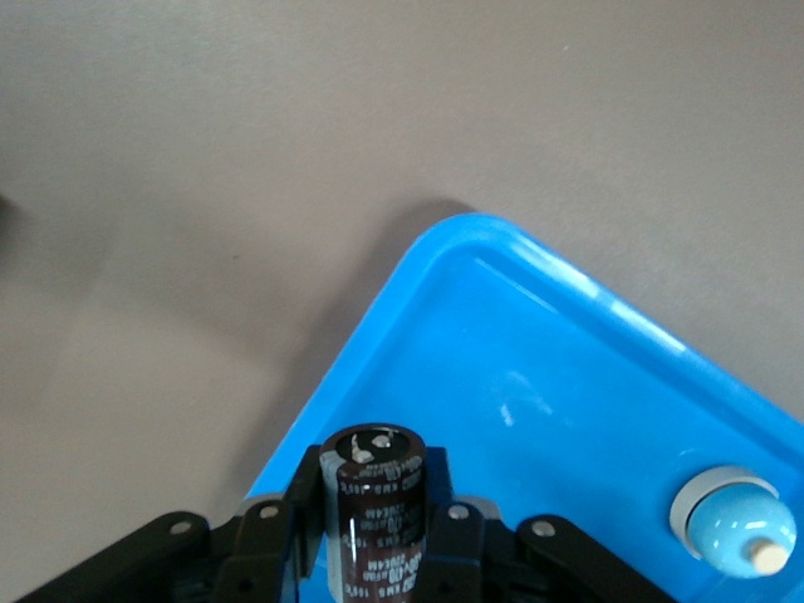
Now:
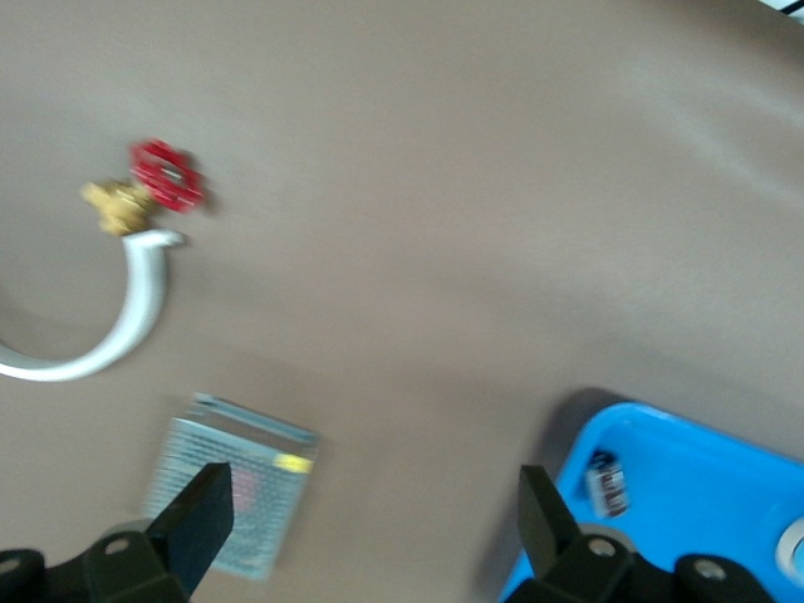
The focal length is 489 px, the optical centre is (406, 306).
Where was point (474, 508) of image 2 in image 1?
[241, 362]
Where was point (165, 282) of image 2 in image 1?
out of view
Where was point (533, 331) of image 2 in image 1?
[365, 82]
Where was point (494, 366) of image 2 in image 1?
[294, 131]
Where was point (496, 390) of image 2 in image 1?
[294, 174]
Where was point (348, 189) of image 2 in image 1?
out of view
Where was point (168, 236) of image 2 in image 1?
out of view
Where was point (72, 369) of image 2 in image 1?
out of view
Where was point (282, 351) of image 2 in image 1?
out of view
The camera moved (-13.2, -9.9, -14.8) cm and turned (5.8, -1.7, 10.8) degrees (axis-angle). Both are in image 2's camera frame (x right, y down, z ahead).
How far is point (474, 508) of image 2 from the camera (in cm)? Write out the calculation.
Match in image 1: (241, 362)
Lens distortion: small
Corrected for the turn = (241, 362) rotated by (-5.8, 1.7, -10.8) degrees = (272, 441)
Parallax in x = 272 - 474 = -202 px
Pixels from centre = 272 - 406 = -134 px
Depth = (focal length * move right - pixels from centre * move ahead) / parallax = (489 * (-13.2) - (-134) * (-14.8)) / (-202) = (-6454.8 - 1983.2) / (-202) = -8438 / (-202) = 41.8 cm
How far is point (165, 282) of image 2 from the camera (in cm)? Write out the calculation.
Match in image 1: out of view, so can't triangulate
Depth ≈ 37.0 cm
